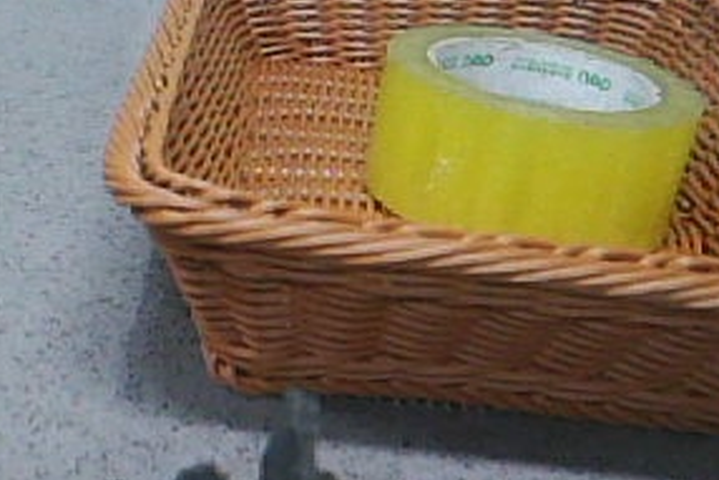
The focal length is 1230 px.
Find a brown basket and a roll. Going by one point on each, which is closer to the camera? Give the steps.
Brown basket: at (587, 332), depth ≈ 31.2 cm
Roll: at (509, 131), depth ≈ 39.0 cm
Comparison: 31.2 < 39.0
Closer: brown basket
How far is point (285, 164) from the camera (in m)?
0.475
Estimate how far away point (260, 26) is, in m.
0.584
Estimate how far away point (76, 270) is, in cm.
39.7
